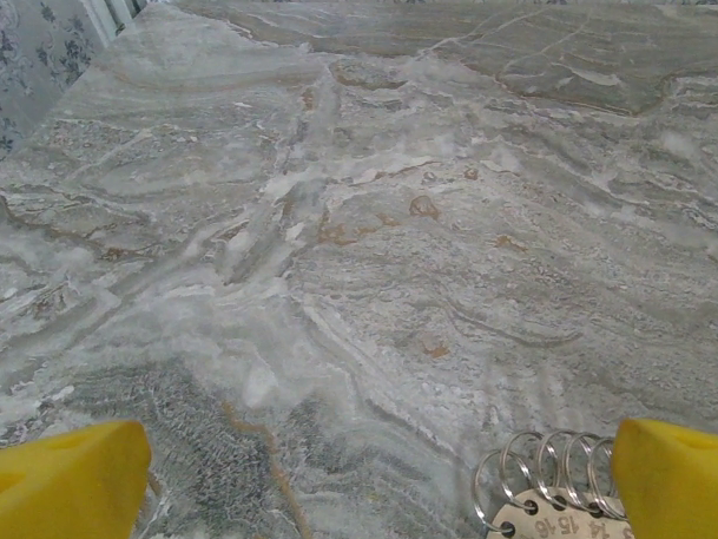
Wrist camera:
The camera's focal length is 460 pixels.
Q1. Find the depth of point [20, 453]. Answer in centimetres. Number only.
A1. 8

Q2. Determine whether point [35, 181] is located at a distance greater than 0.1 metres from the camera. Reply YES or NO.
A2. YES

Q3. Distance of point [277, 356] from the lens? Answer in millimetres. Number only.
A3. 175

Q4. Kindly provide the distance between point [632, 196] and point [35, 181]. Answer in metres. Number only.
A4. 0.30

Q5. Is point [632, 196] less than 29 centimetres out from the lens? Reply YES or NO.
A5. YES

